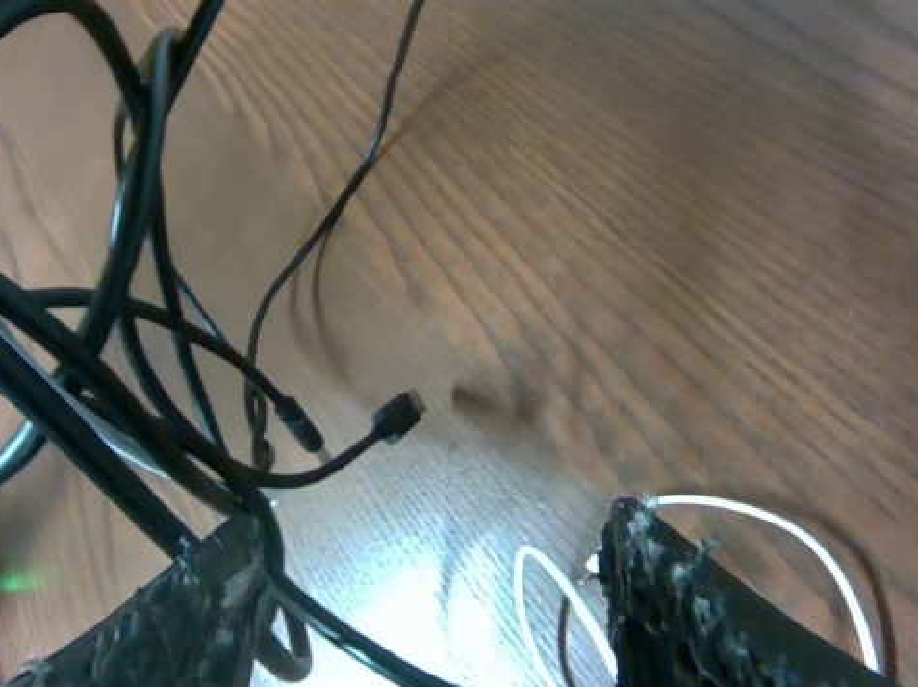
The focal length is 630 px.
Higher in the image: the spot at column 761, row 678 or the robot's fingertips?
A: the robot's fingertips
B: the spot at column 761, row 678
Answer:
A
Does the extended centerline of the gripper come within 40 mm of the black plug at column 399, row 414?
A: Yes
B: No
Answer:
B
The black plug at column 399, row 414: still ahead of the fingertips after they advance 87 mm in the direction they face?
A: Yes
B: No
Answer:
A
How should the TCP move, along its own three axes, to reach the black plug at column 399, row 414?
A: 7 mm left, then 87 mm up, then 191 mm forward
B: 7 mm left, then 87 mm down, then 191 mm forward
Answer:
B
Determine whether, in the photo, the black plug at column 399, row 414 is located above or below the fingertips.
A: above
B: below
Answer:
A
